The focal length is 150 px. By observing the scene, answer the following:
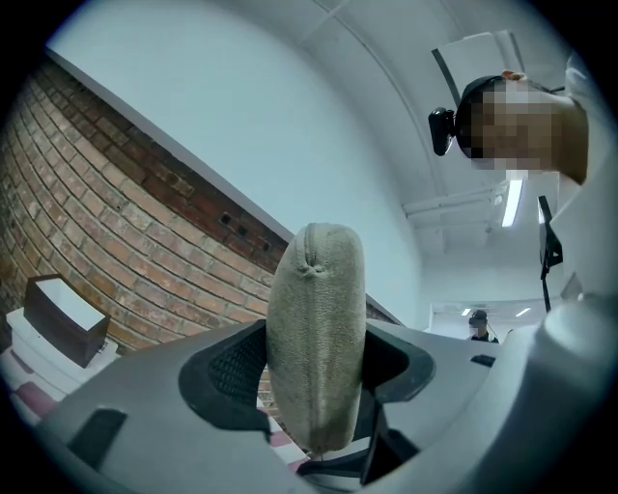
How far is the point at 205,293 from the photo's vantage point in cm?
43.0

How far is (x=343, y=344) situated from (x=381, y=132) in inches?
70.31

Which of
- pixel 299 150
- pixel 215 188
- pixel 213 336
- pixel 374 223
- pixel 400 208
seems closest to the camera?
pixel 213 336

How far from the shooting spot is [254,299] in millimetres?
547

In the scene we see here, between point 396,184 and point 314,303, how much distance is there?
2.008 meters

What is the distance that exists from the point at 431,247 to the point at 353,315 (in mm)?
3099

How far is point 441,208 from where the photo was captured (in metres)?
1.454

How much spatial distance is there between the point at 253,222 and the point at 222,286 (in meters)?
0.273

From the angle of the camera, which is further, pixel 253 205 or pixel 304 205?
pixel 304 205

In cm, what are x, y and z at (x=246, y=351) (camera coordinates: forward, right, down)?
(7.3, -3.6, 6.1)

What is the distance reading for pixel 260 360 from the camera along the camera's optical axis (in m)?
0.085

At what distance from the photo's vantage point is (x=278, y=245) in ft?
2.096

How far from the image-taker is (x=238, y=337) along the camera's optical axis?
7.3 cm

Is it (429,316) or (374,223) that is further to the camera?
(429,316)

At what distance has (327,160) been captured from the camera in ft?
2.245

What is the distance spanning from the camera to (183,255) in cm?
39.6

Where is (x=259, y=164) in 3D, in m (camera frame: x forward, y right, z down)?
(0.445, -0.166, -0.295)

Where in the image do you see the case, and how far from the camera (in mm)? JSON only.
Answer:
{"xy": [318, 329], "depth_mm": 75}
